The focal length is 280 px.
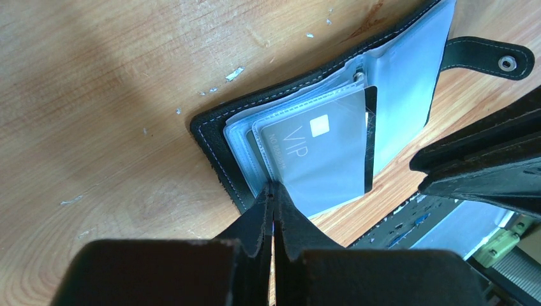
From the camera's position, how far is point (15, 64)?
0.248ft

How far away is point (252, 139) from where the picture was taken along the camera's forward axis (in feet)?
0.395

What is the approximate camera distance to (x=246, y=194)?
0.141 meters

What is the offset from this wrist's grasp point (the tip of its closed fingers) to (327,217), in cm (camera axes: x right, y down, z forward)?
(4.2, 3.0, 6.5)

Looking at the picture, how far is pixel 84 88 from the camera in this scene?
0.284 ft

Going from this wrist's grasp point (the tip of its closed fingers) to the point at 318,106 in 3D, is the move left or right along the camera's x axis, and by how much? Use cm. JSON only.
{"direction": "right", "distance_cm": 2.1}

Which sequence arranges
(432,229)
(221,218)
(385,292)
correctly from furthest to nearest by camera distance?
(432,229) > (221,218) > (385,292)

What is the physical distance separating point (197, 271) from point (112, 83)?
0.083 m

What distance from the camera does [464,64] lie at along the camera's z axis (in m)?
0.167

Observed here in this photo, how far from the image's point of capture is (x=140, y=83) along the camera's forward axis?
0.094 m

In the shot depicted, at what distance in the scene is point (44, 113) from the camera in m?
0.085

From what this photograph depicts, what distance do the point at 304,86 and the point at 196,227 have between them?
91 mm

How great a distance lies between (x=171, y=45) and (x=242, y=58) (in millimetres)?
27

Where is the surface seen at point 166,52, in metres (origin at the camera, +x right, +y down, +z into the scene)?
(-0.037, -0.035, 0.094)

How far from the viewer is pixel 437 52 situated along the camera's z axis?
15.4 centimetres

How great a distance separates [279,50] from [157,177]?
0.245 feet

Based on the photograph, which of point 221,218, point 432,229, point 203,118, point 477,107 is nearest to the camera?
point 203,118

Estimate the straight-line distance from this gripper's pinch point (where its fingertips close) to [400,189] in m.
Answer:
0.167

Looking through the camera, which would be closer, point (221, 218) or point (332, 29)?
point (332, 29)

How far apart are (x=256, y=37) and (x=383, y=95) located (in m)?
0.073

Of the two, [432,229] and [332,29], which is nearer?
[332,29]

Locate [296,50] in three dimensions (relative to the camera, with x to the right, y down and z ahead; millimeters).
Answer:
(9, -46, 120)

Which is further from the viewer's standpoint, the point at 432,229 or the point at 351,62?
the point at 432,229

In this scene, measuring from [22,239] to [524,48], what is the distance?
0.244 metres

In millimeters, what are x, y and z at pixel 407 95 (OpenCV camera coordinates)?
(76, -35, 157)

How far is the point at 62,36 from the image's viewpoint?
7.8cm

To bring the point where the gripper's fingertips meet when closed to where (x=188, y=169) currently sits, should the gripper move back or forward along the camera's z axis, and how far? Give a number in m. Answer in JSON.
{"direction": "back", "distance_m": 0.026}
